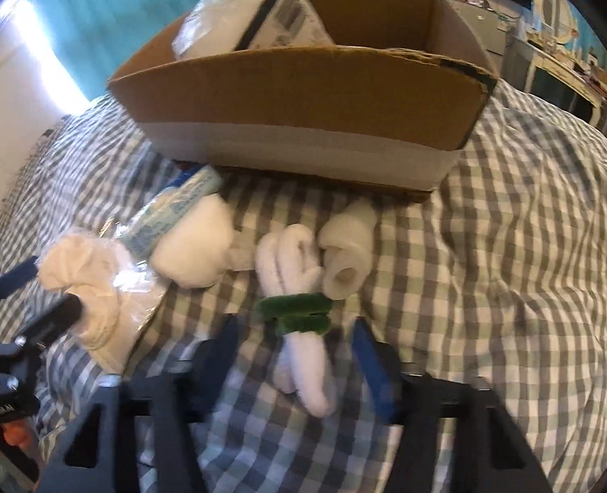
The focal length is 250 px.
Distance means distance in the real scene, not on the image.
<question>What's the as-the-crow-flies distance from the point at (345, 274) to the point at (443, 122)?</question>
<answer>0.087 m</answer>
<question>What's the camera's distance to the point at (198, 126)?</question>
<answer>0.124 m</answer>
<question>Please report the distance between the lens and the point at (334, 96).</question>
<answer>0.090 m</answer>
<question>Guess how far the point at (238, 393) is from the lens.</question>
<answer>0.106 m</answer>
<question>Tell me the distance from the camera to the point at (443, 122).</question>
<answer>0.086 m</answer>
<question>How far off is the point at (345, 274) from whoever took this picture?</question>
<answer>0.123 m</answer>
<question>what is distance between the point at (198, 126) and the point at (245, 437)</question>
<answer>0.169 m</answer>
<question>i need the depth for the point at (245, 437)</question>
<answer>0.092 m</answer>
